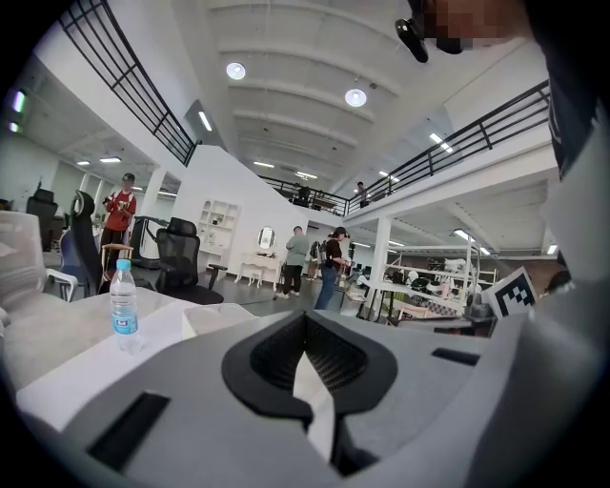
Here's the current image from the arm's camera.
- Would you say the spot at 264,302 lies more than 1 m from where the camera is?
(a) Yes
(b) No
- a
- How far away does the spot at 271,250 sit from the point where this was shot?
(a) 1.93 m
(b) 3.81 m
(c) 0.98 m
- b
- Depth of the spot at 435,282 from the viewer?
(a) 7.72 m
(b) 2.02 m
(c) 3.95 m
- b
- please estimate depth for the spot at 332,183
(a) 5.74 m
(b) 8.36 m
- b
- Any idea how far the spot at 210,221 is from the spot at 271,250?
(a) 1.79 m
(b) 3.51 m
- a
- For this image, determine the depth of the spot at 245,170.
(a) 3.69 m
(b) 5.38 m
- a
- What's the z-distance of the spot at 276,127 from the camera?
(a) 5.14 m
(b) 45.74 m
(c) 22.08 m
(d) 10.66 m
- a
